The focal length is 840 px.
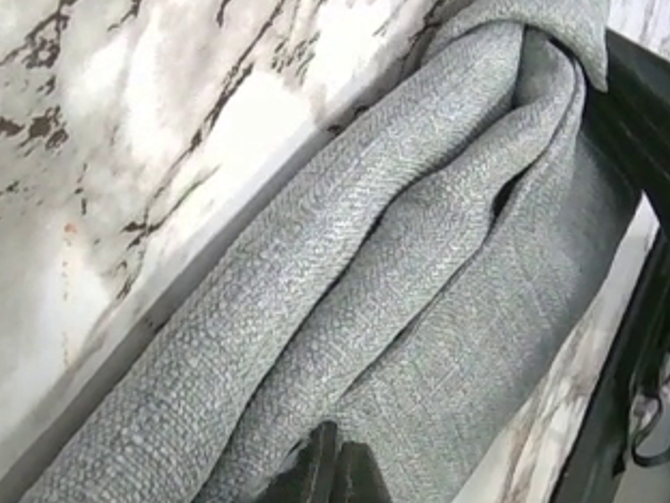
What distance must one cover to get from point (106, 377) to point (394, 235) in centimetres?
6.1

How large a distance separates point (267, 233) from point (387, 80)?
4.7cm

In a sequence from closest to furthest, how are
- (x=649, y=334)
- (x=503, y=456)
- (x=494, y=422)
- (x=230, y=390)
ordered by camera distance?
(x=230, y=390) → (x=494, y=422) → (x=503, y=456) → (x=649, y=334)

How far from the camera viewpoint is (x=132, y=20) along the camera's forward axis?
102mm

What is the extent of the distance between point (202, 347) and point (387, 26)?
71 millimetres

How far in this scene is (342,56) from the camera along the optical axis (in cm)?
14.3

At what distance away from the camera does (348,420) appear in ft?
0.477

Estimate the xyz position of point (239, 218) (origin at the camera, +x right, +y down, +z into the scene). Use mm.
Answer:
(-14, -5, 126)

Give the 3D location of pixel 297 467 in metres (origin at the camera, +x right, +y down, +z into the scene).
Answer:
(-0.006, 0.032, 0.123)

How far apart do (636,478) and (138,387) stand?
1.814ft

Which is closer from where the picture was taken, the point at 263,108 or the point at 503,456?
the point at 263,108

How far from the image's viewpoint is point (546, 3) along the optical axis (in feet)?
0.599

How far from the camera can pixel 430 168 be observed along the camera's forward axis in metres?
0.160

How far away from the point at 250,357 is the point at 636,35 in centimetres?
25.5

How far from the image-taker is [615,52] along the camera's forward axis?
207 millimetres

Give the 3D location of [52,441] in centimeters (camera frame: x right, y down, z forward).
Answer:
(-3.4, 2.3, 10.1)

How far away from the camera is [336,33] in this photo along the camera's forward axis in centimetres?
14.0

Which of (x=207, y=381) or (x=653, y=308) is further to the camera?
(x=653, y=308)

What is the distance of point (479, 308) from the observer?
0.558ft

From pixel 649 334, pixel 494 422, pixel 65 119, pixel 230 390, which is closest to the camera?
pixel 65 119

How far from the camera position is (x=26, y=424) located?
9.7 centimetres
